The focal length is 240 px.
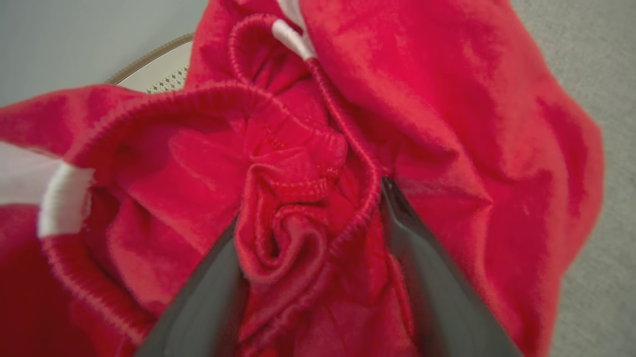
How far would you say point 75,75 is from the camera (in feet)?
1.176

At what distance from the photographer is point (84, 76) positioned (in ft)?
1.215

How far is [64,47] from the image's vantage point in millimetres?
325

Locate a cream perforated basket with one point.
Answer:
(158, 74)

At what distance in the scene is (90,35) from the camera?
1.116ft

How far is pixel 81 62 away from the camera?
13.91 inches

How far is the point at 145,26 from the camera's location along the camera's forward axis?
0.386 metres

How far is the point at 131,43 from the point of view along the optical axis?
0.389 meters

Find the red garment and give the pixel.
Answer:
(446,98)
